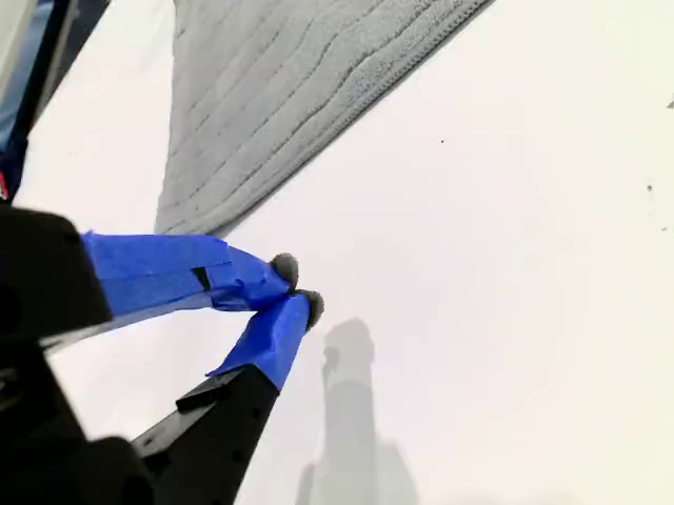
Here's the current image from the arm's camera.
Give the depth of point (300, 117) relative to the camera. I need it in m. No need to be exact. 0.21
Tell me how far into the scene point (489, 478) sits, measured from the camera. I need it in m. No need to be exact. 0.12
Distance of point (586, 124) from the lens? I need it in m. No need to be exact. 0.13
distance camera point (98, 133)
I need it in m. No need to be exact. 0.40
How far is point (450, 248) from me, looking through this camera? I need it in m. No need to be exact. 0.15
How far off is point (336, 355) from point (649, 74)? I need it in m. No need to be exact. 0.12
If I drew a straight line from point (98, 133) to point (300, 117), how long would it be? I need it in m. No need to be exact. 0.26
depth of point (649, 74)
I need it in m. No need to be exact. 0.12
